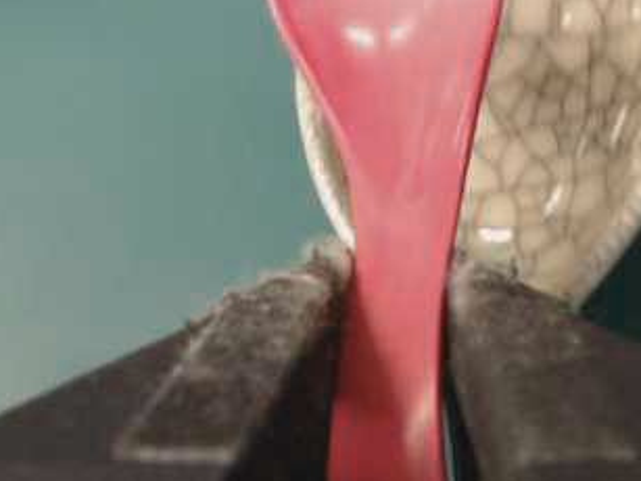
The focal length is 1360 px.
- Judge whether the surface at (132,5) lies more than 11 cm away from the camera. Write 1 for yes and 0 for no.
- 1
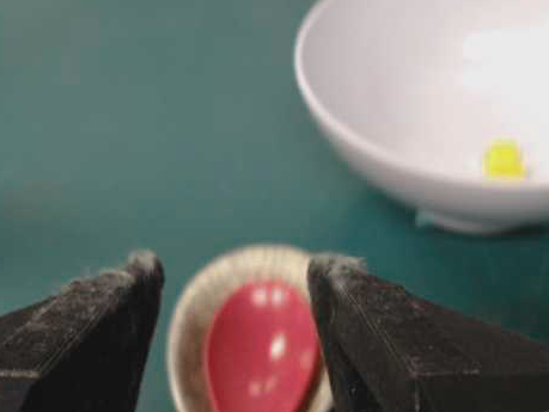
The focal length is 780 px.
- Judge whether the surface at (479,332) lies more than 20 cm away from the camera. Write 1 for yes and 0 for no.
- 0
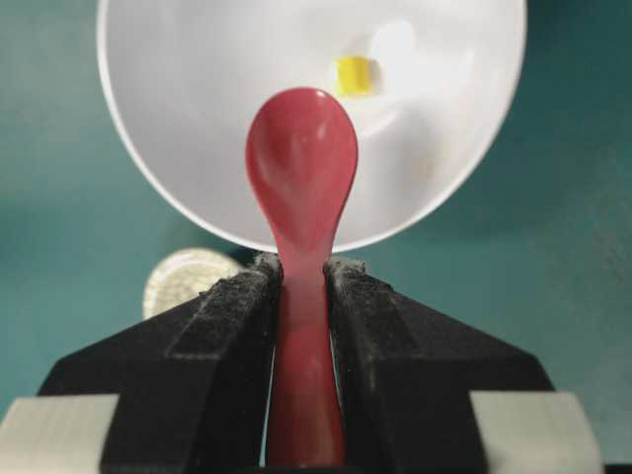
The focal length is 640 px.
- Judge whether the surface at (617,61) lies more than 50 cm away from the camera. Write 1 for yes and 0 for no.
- 0
